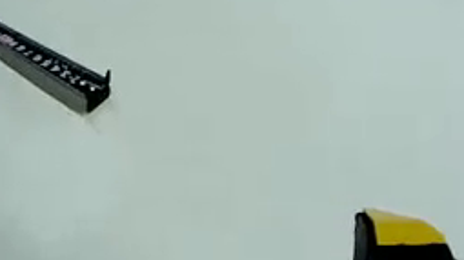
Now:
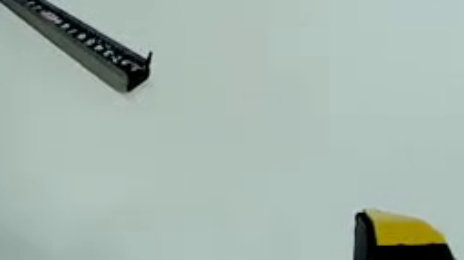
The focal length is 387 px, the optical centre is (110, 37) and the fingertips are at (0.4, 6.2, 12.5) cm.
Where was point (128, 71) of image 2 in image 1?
[87, 92]
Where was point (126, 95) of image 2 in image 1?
[86, 116]
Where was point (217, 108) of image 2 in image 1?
[184, 122]
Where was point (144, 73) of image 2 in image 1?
[104, 92]
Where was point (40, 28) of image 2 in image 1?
out of view
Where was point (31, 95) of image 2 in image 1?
out of view
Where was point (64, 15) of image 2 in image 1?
[19, 37]
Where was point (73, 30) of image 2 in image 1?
[29, 51]
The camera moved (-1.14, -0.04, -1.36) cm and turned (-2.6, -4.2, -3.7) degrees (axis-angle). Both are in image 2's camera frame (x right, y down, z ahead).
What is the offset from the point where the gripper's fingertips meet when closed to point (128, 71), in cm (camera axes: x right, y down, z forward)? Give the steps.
Match in image 1: (87, 92)
Lens distortion: small
Corrected for the turn = (87, 92) rotated by (2.6, 4.2, 3.7) degrees = (113, 73)
Parallax in x = 113 - 128 = -15 px
Pixels from centre = 113 - 110 = 3 px
Depth = (focal length * move right - pixels from centre * move ahead) / parallax = (387 * (-1.14) - 3 * (-1.36)) / (-15) = (-441.18 - (-4.08)) / (-15) = -437.1 / (-15) = 29.1 cm
Right of the camera = (x - centre x) * depth / focal length = (128 - 110) * 29.1 / 387 = 1.4 cm
Down from the camera = (y - centre y) * depth / focal length = (71 - 37) * 29.1 / 387 = 2.6 cm
Offset = (right, down, depth) - fingertips = (1.4, 2.6, 29.1) - (0.4, 6.2, 12.5) = (1.0, -3.6, 16.6) cm
Would closing now pinch that exact spot? no
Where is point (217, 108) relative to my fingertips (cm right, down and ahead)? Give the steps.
Match in image 1: (184, 122)
Lens distortion: small
Corrected for the turn = (184, 122) rotated by (2.6, 4.2, 3.7) degrees = (208, 111)
Parallax in x = 208 - 217 = -9 px, too small to triangulate
Depth: about 27.8 cm
Right of the camera: about 8.0 cm
Down from the camera: about 5.3 cm
Offset = (right, down, depth) - fingertips = (8.0, 5.3, 27.8) - (0.4, 6.2, 12.5) = (7.6, -0.9, 15.3) cm
Would closing now pinch that exact spot? no
